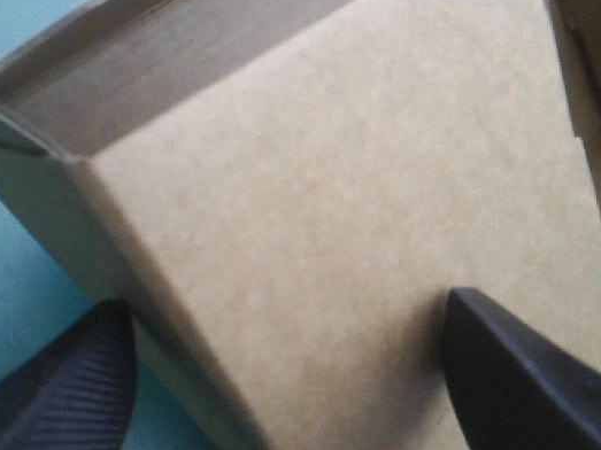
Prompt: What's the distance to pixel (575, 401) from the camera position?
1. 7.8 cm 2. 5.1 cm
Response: 1

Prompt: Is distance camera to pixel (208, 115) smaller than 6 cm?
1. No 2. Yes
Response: 1

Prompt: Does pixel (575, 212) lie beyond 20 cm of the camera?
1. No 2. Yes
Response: 1

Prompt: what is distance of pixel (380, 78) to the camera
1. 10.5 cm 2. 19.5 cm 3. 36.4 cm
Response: 1

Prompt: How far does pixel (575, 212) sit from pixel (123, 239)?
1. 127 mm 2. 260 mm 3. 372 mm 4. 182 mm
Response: 1

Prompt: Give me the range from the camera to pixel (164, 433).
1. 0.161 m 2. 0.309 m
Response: 2

